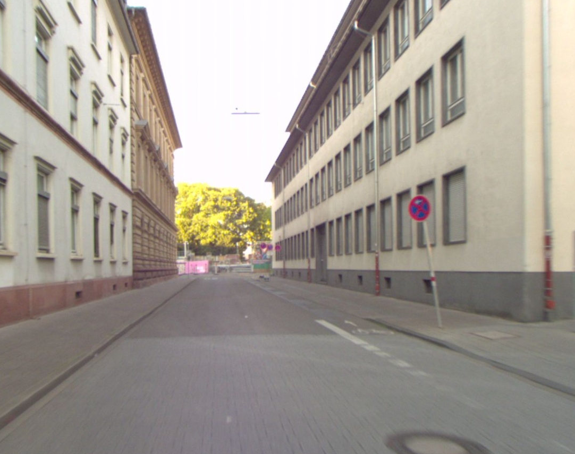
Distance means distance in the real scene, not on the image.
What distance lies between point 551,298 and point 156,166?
106 feet

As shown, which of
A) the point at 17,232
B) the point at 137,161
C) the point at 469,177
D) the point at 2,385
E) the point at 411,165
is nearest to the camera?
the point at 2,385

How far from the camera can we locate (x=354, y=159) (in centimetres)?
2456

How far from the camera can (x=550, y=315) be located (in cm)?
1117

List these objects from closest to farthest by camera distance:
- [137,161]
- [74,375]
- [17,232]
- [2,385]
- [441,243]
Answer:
1. [2,385]
2. [74,375]
3. [17,232]
4. [441,243]
5. [137,161]

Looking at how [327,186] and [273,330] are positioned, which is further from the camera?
[327,186]

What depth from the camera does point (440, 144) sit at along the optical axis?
15.4 m

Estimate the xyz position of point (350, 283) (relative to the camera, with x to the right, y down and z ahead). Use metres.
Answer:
(2.98, 2.91, 24.93)

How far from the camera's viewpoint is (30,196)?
1191 cm

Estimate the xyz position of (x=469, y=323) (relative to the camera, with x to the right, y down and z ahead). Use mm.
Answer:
(4294, 2386, 12301)

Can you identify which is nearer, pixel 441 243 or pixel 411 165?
pixel 441 243

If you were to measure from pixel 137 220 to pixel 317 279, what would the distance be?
12.5m

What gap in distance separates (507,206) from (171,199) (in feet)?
145

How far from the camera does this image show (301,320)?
546 inches

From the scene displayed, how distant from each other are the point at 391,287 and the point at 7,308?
45.4ft

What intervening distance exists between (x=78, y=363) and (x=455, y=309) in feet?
34.6

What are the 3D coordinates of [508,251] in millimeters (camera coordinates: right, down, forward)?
(4911, 617, 11883)

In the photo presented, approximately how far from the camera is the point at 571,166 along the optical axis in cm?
1156

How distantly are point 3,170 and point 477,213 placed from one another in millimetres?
11709

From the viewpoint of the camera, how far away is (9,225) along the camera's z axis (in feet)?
34.7

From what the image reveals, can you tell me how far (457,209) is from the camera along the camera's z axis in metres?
14.6

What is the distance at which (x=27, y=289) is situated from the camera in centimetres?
1146
